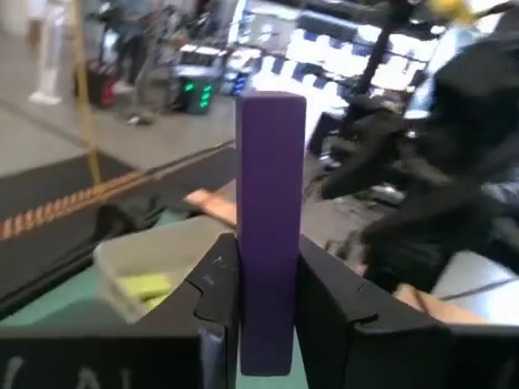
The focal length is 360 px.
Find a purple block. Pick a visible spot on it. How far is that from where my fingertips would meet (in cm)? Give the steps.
Where the fingertips would meet: pixel (260, 256), depth ~ 11.0 cm
Purple block: pixel (270, 111), depth ~ 8.1 cm
Ahead = object depth - fingertip depth = 8.1 - 11.0 = -2.9 cm
Right of the fingertips ~ 0.0 cm
Down from the fingertips ~ -3.8 cm
Total distance = sqrt(ahead**2 + right**2 + down**2) = sqrt((-2.9)**2 + 0.0**2 + (-3.8)**2) = 4.8 cm
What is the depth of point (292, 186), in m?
0.086
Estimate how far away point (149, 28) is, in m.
3.971
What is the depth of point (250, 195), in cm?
8.6
